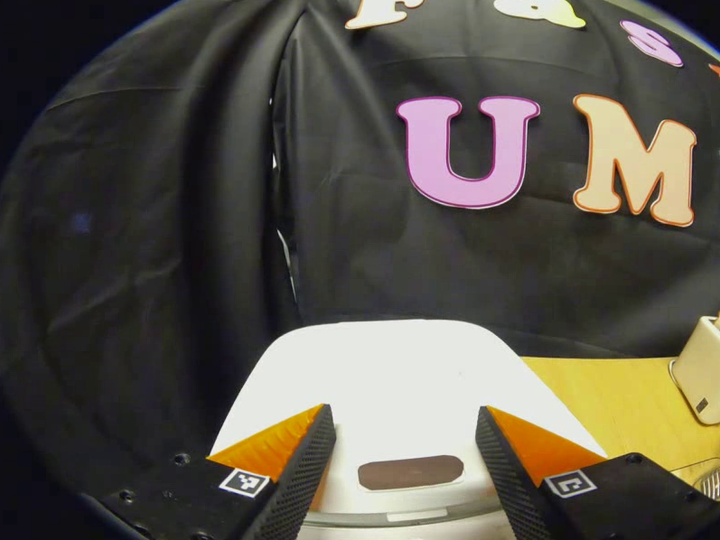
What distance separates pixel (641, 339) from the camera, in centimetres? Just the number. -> 43.2
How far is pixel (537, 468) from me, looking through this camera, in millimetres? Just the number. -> 65
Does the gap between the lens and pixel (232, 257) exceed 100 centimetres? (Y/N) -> N
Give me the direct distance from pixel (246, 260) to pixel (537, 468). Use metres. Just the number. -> 0.641
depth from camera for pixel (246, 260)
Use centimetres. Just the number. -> 61.2
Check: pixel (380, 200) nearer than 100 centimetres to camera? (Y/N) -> Y
